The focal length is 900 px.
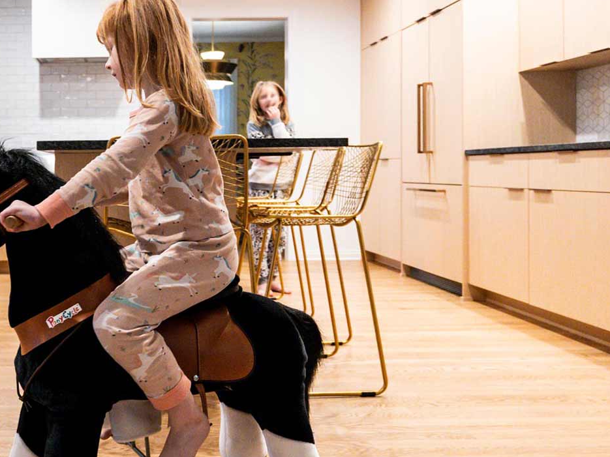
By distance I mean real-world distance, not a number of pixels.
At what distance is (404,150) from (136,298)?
219 inches

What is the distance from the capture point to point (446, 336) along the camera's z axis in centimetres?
428

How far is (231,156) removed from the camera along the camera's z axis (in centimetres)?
278

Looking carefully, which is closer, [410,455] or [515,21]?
[410,455]

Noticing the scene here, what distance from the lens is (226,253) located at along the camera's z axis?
170cm

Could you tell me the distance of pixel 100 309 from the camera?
1506 millimetres

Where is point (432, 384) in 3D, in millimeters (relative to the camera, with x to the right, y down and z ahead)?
(450, 558, 3234)

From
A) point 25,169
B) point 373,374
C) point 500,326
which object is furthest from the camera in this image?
point 500,326

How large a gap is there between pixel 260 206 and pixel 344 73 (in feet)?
16.9

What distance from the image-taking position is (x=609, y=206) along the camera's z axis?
3741 mm

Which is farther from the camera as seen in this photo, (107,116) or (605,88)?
(107,116)

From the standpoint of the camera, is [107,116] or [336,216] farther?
[107,116]

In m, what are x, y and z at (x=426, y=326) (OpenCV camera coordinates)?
(0.61, 0.49, 4.57)

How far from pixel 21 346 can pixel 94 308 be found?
0.15 meters

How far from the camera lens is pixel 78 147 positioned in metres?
2.98

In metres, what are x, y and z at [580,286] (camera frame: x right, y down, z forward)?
(1.20, 0.26, 4.05)

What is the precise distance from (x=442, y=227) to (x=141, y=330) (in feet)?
15.4

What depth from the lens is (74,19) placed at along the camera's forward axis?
7.51 meters

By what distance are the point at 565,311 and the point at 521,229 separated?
669 millimetres

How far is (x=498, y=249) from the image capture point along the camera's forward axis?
5107 mm

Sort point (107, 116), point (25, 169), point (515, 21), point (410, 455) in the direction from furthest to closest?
point (107, 116), point (515, 21), point (410, 455), point (25, 169)

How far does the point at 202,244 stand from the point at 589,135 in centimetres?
425

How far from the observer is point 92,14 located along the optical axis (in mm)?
7527
